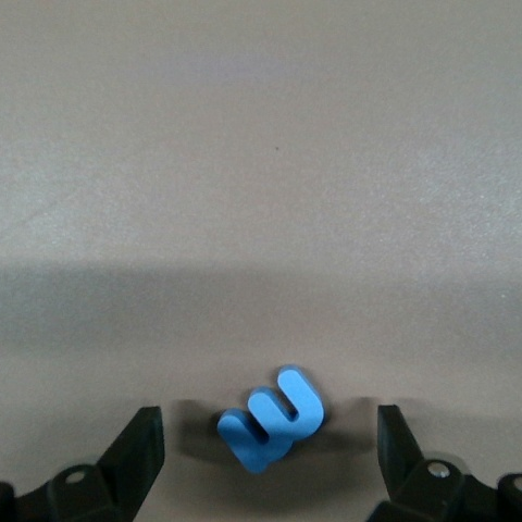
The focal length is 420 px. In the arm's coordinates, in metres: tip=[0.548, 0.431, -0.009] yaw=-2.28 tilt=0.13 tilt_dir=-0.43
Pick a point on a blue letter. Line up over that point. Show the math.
Blue letter: at (271, 420)
Spot straight below the gripper: (270, 415)
Error right in the image ≈ 0.001 m
Error up in the image ≈ 0.002 m
Image right, in the arm's axes = (cos(yaw), sin(yaw)) = (cos(-2.28), sin(-2.28)) = (-0.651, -0.759)
Image up, in the arm's axes = (-sin(yaw), cos(yaw)) = (0.759, -0.651)
Move = error right × image right + error up × image up = 0.001 × (-0.651, -0.759) + 0.002 × (0.759, -0.651) = (0.001, -0.002) m
Target = tip + move = (0.548, 0.431) + (0.001, -0.002) = (0.549, 0.429) m
Distance to move = √(0.001² + (-0.002)²) = 0.002 m
Lined up to begin with (within 0.02 m)? 0.002 < 0.02, so yes
